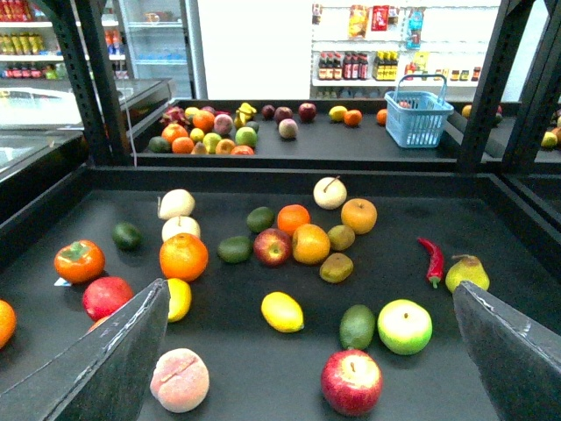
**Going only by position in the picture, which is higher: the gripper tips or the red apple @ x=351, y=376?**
the gripper tips

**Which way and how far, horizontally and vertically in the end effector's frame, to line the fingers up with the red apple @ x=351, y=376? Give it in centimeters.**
right by 8.8, down by 35.8

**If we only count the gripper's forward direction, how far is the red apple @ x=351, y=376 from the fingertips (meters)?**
0.223

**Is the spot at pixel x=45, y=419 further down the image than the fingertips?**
yes

